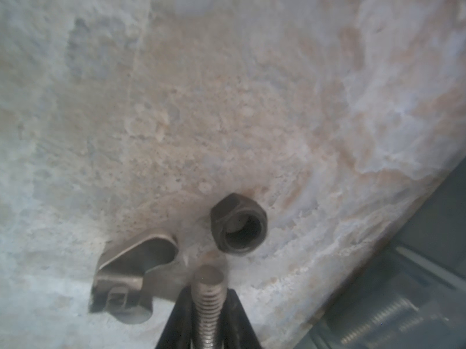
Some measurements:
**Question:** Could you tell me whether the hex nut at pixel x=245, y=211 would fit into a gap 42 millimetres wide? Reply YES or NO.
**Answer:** YES.

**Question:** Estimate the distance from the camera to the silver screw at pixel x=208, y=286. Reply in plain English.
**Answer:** The range from the camera to the silver screw at pixel x=208, y=286 is 79 millimetres.

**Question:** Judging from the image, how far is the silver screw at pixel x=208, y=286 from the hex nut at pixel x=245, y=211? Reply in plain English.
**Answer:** The vector from the silver screw at pixel x=208, y=286 to the hex nut at pixel x=245, y=211 has a length of 33 millimetres.

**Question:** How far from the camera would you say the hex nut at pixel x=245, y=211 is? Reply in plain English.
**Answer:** Relative to the camera, the hex nut at pixel x=245, y=211 sits at a depth of 73 millimetres.

